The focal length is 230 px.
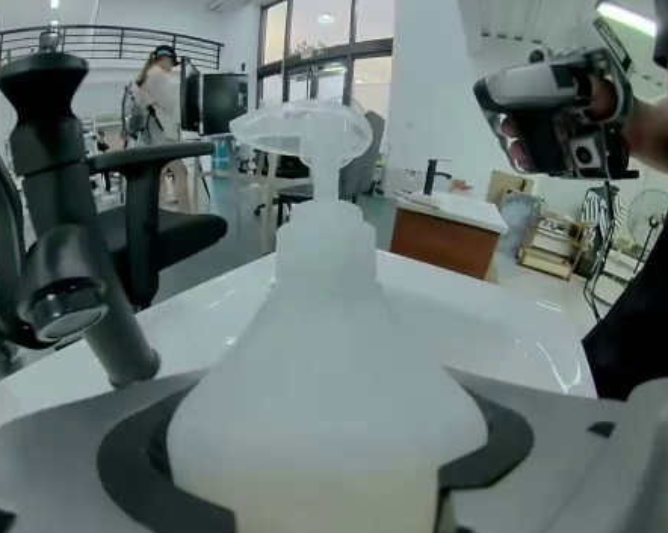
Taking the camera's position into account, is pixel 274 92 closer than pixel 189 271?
No

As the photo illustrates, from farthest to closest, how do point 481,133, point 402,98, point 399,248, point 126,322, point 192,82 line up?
point 402,98 > point 481,133 > point 192,82 > point 399,248 > point 126,322

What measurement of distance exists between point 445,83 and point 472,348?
3.851 meters

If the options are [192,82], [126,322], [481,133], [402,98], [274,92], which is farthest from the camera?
[274,92]

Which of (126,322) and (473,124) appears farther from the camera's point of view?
(473,124)

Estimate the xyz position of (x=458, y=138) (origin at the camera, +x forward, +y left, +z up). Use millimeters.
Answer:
(2744, -1777, 1789)

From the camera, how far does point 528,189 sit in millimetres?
2248

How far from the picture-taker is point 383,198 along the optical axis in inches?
142.20

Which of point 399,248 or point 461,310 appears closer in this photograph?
point 461,310

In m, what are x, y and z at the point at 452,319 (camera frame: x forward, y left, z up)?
(0.239, -0.132, -0.060)

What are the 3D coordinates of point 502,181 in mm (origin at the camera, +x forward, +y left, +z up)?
(2446, -2154, 1051)

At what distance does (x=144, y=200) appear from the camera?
0.985 feet

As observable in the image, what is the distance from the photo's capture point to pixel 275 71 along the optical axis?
413.6 cm

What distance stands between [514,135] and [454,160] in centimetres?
346.0

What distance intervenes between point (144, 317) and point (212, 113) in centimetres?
186.2

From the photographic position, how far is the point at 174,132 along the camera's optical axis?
1337 mm

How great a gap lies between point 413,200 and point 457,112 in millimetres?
2973

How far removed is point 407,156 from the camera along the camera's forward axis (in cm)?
323.8

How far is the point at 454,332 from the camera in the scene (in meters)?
0.220

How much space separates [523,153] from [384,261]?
0.758ft

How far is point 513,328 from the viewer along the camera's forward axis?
0.223 m

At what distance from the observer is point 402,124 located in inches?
122.40

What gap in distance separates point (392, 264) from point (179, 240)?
1.460ft
